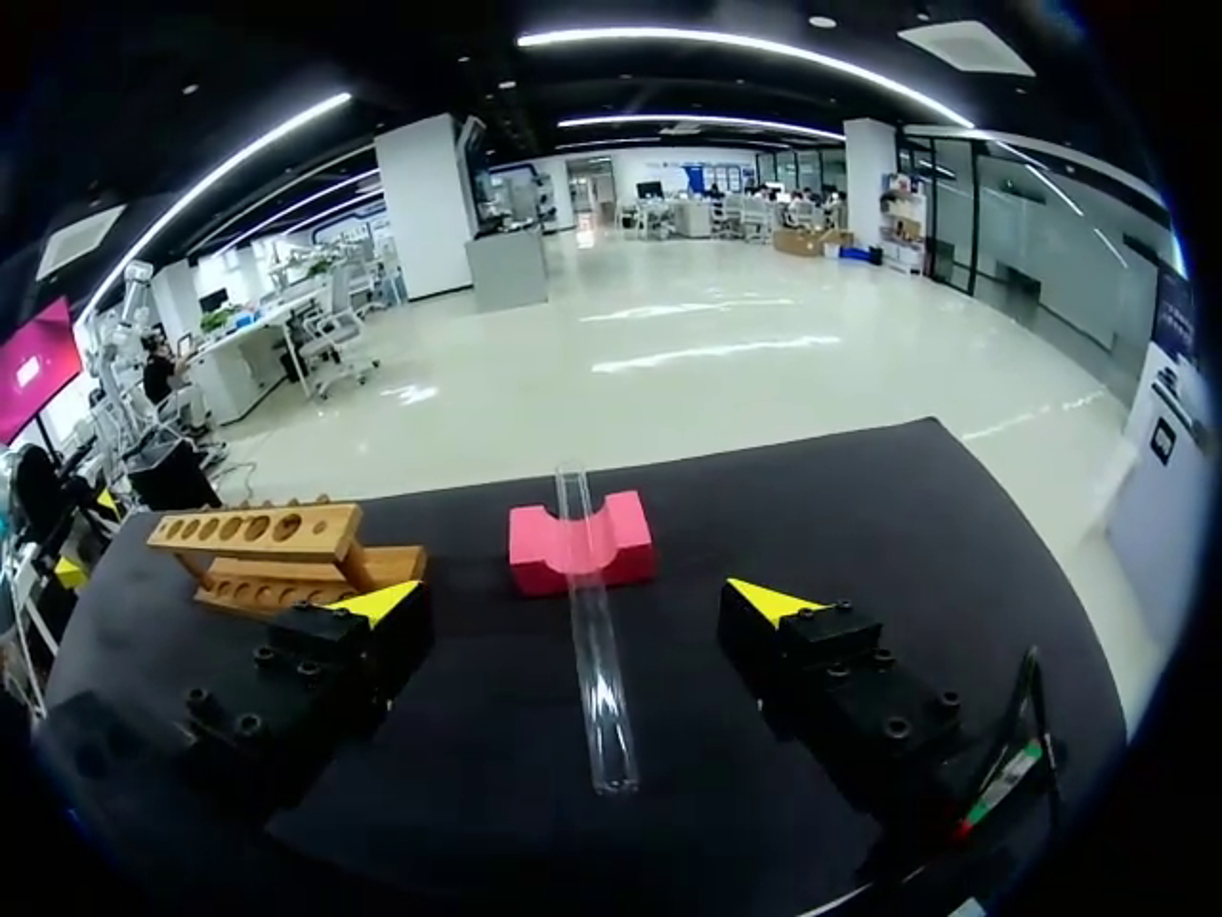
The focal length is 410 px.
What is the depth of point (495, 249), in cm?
334.3
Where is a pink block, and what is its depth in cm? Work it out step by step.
Position in the image: (548, 549)
Opposite edges: (510, 554), (650, 534)
Apparent size = √((650 − 510)² + (554 − 534)²) = 141 px
Real size ≈ 7.8 cm
Depth = focal length × real size / apparent size = 410 × 7.8 / 141 = 22.7 cm
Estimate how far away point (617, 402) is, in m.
2.070
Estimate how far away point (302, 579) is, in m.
0.230
